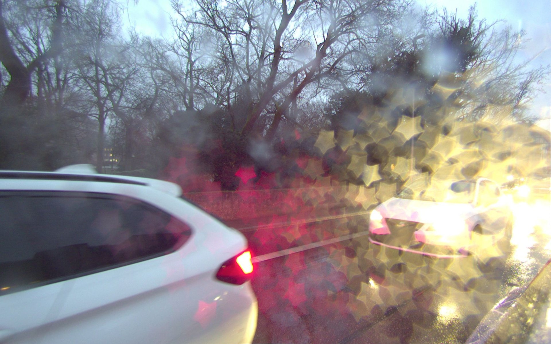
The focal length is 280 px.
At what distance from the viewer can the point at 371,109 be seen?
51.5 feet

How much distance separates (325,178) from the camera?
12337mm

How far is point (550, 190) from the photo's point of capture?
15214mm

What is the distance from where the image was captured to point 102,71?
1.44 metres

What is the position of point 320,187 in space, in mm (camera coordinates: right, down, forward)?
(1733, 649, 10215)

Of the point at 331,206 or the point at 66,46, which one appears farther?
the point at 331,206

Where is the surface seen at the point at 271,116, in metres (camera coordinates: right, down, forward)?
(0.00, -2.18, 12.42)

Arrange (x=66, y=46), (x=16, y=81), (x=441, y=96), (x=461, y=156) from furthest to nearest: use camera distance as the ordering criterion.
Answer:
(x=461, y=156)
(x=441, y=96)
(x=16, y=81)
(x=66, y=46)

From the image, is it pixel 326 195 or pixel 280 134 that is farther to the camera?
pixel 280 134

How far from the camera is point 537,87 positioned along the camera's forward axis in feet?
82.3

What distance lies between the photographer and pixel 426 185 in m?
6.88

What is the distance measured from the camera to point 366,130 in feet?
52.0

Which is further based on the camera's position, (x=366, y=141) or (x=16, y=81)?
(x=366, y=141)

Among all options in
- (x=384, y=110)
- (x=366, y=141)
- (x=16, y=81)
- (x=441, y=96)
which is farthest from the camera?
(x=441, y=96)

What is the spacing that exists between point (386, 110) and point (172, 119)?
25.3 meters

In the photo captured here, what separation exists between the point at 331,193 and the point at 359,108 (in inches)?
288

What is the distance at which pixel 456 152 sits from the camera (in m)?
22.2

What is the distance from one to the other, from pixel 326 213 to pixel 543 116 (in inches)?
2067

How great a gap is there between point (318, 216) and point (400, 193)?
3212mm

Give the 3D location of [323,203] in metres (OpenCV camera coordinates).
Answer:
(1.87, 1.21, 10.34)

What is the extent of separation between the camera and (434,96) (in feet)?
58.7

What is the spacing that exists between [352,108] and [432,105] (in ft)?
30.4

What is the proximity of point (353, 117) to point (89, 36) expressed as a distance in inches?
559
